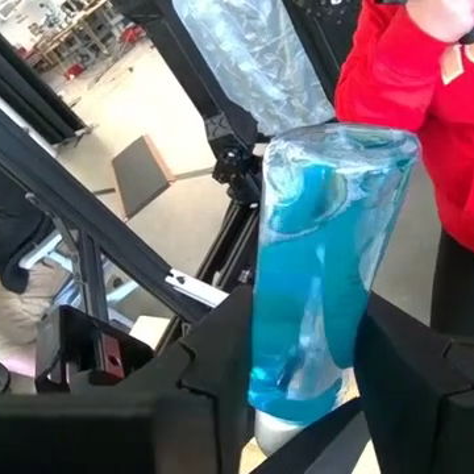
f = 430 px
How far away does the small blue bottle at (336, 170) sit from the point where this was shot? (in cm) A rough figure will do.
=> 8 cm
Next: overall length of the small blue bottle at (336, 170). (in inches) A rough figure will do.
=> 3 in
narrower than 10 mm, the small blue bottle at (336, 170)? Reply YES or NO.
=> NO
